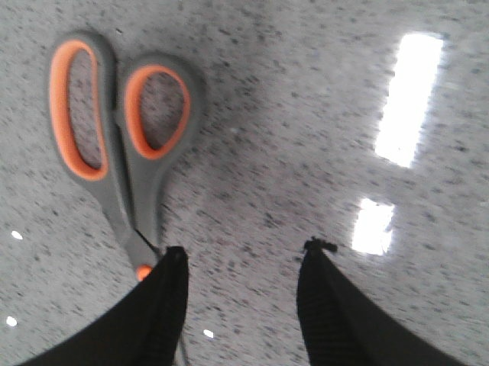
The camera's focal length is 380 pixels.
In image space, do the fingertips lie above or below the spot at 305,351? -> Above
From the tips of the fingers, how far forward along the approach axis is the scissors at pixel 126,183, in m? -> 0.076 meters
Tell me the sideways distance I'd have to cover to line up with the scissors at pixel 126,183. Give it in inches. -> Left 2.3 inches
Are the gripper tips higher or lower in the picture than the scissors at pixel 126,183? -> Lower
